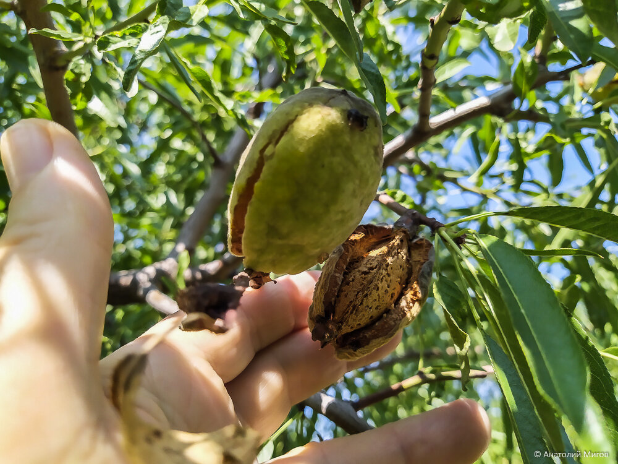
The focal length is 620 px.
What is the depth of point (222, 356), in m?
0.243
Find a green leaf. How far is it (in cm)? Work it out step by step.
Position in the image: (539, 328)
Edge pixels: (495, 237), (582, 428)
Size in pixels = √((582 - 495)² + (428 - 237)²) = 210 px
Real size ≈ 5.5 cm
Depth = focal length · real size / size in pixels = 620 · 5.5 / 210 = 16.2 cm
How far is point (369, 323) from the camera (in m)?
0.216
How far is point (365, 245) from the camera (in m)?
0.227
